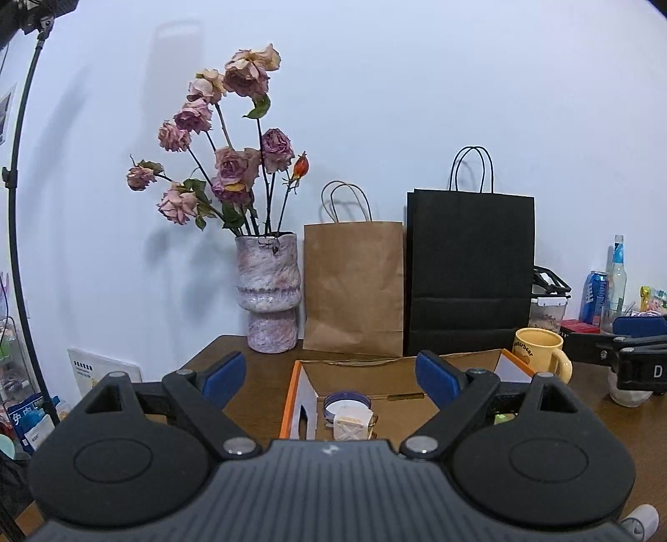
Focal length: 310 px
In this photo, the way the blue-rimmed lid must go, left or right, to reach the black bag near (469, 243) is right.
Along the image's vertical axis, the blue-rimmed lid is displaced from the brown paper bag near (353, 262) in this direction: down.
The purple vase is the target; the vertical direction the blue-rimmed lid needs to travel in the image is up.
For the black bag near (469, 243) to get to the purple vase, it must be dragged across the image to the left.
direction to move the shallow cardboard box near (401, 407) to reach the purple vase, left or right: left
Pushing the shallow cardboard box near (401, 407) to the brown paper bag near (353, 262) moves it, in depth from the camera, farther
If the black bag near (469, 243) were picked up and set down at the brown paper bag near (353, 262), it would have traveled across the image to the left.
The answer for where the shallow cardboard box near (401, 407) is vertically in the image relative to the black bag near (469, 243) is down.
